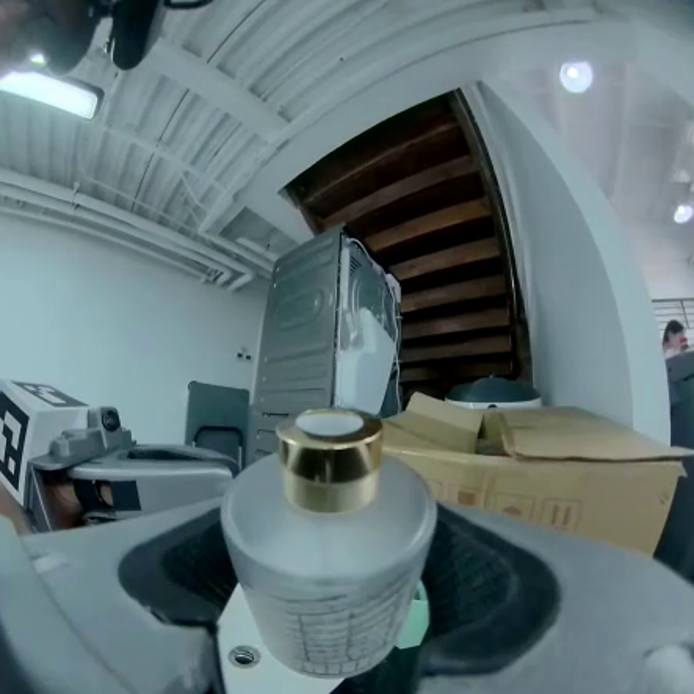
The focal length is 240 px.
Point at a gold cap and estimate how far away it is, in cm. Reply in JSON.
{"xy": [329, 448], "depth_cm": 6.2}
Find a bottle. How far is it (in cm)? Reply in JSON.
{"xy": [326, 524], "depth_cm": 6.2}
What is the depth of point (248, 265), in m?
2.29
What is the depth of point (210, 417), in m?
2.11
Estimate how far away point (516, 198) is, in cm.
107.2
